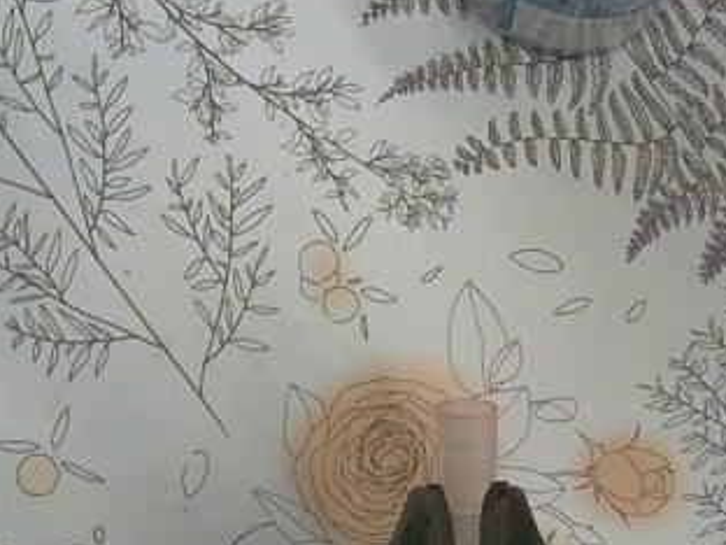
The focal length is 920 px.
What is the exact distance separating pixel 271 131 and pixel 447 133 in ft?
0.130

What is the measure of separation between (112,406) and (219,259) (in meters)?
0.040

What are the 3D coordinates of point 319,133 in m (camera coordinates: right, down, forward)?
(-0.009, -0.030, 0.214)

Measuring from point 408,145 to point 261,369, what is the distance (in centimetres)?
6.1

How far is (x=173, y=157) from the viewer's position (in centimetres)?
21.4

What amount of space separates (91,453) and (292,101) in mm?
90

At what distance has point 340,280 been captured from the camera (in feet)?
0.691

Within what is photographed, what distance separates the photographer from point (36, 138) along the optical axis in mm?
215

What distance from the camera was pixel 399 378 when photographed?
8.19 inches

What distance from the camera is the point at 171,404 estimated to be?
20.8cm

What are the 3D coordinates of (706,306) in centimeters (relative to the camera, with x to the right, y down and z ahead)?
(8.1, 0.8, 20.9)

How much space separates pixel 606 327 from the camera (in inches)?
8.22

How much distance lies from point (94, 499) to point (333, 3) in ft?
0.404

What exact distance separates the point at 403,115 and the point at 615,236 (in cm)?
5.6

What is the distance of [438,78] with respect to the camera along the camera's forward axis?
0.708ft

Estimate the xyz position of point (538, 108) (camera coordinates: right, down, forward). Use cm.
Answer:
(4.1, -3.8, 21.5)

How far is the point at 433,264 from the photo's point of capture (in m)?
0.211

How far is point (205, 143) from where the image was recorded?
21.4 cm
